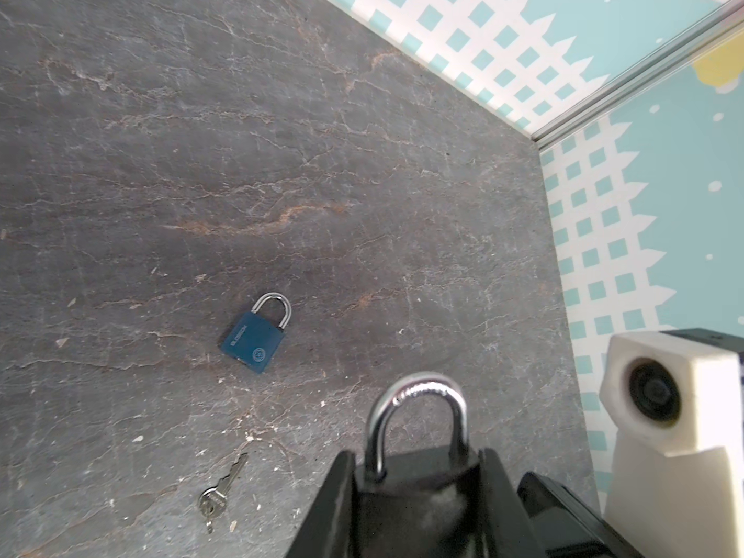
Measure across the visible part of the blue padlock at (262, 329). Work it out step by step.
Actual size ≈ 3.6 cm
Opposite edges: (242, 316), (280, 341)
Size in the image = √((280 − 242)² + (341 − 316)²) = 45 px
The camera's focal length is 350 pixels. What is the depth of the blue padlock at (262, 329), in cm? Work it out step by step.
Distance = focal length × actual size ÷ size in the image = 350 × 3.6 ÷ 45 = 28.0 cm
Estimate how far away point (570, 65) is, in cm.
62.8
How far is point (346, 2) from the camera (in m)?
0.507
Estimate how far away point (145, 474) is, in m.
0.234
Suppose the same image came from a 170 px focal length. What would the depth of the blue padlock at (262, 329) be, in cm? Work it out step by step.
Distance = focal length × actual size ÷ size in the image = 170 × 3.6 ÷ 45 = 13.6 cm
